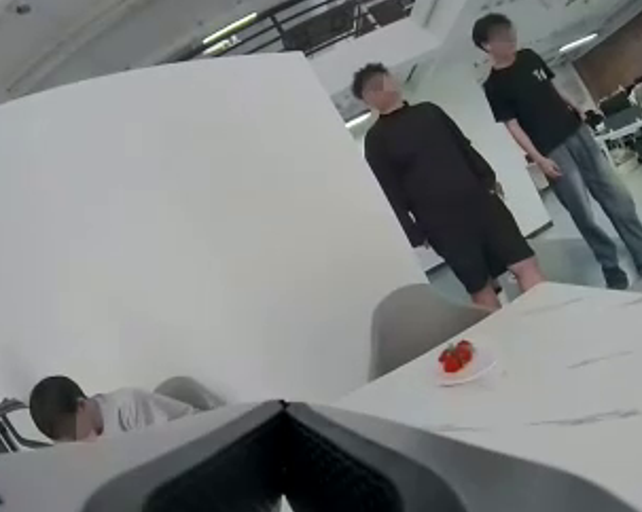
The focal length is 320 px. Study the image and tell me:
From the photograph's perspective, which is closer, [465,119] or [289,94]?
[289,94]

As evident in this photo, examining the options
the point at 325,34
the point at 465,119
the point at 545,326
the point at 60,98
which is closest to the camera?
the point at 545,326

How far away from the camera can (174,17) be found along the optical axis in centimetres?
462.3

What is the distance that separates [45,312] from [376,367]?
1.938 m

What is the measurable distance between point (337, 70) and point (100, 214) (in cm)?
259.7

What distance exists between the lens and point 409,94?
423.9 cm

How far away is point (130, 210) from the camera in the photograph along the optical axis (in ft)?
5.026

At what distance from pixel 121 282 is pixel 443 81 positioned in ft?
15.661

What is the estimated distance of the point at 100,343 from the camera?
1.556 metres

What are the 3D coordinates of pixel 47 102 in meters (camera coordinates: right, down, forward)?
(-1.741, -0.999, 1.521)

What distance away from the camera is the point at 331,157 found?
1525 millimetres

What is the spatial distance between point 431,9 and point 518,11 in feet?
5.188

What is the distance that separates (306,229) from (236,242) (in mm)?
350

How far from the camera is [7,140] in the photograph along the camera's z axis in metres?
1.524

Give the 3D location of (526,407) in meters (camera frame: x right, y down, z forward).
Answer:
(0.296, 0.215, 0.397)

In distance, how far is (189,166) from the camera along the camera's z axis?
1524 mm

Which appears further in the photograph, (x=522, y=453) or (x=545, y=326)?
(x=545, y=326)

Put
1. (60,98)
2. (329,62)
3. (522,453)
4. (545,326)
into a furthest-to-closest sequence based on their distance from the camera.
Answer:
(329,62) > (60,98) > (545,326) > (522,453)

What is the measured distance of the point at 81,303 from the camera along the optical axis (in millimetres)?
1549

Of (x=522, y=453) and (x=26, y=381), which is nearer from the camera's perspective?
(x=522, y=453)

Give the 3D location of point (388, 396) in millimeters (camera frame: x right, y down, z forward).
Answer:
(141, 286, 621)

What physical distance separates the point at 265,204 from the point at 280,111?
0.485m

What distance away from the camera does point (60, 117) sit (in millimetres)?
1522
